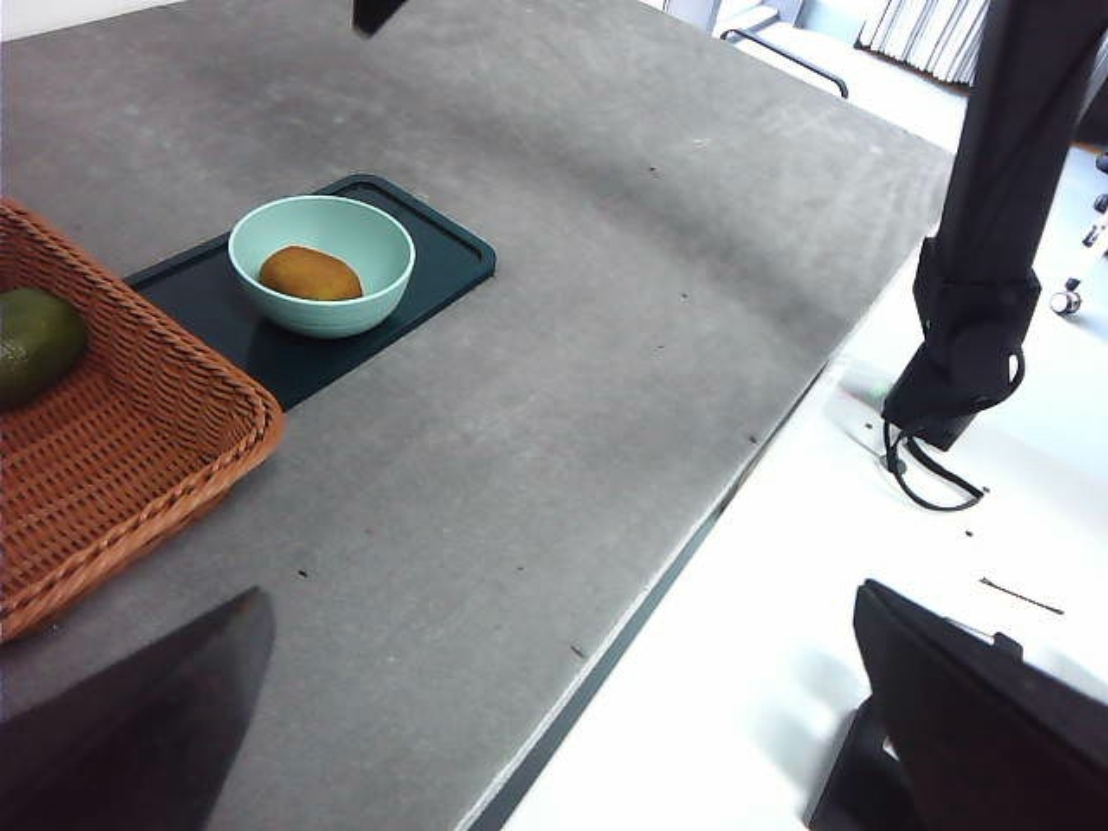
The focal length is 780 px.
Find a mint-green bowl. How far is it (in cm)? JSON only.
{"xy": [355, 232], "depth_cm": 58.5}
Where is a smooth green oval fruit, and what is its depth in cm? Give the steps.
Pixel: (44, 336)
Endpoints: (43, 291), (43, 392)
Apparent size = 392 − 291 = 101 px
Real size ≈ 5.8 cm
Depth = focal length × real size ÷ apparent size = 780 × 5.8 ÷ 101 = 44.8 cm
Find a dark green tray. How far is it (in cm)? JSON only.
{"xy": [194, 284], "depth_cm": 57.1}
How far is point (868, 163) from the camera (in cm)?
89.8
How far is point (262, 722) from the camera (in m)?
0.381
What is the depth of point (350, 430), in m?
0.511
